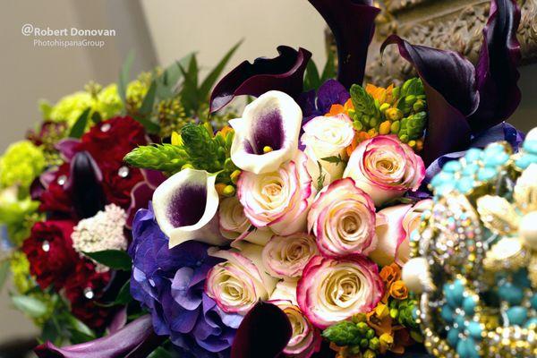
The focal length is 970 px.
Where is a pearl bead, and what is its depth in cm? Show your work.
Location: (417, 276)
Endpoints: (411, 259), (422, 291)
Size in the image = √((422 − 411)² + (291 − 259)²) = 34 px
Actual size ≈ 1.8 cm
Depth = focal length × actual size / size in the image = 970 × 1.8 / 34 = 51.4 cm
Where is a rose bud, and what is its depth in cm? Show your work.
Location: (385, 168)
Endpoints: (347, 163), (424, 174)
Size in the image = √((424 − 347)² + (174 − 163)²) = 78 px
Actual size ≈ 4.9 cm
Depth = focal length × actual size / size in the image = 970 × 4.9 / 78 = 60.9 cm
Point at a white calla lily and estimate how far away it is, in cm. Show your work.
Location: (266, 132)
Endpoints: (245, 169), (288, 95)
Size in the image = √((288 − 245)² + (169 − 95)²) = 86 px
Actual size ≈ 5.5 cm
Depth = focal length × actual size / size in the image = 970 × 5.5 / 86 = 62.0 cm
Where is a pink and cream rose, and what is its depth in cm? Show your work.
Location: (338, 289)
Endpoints: (297, 300), (379, 277)
Size in the image = √((379 − 297)² + (300 − 277)²) = 85 px
Actual size ≈ 5.3 cm
Depth = focal length × actual size / size in the image = 970 × 5.3 / 85 = 60.5 cm
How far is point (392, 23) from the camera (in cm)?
85.0
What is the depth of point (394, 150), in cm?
60.7
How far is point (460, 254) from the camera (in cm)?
49.2
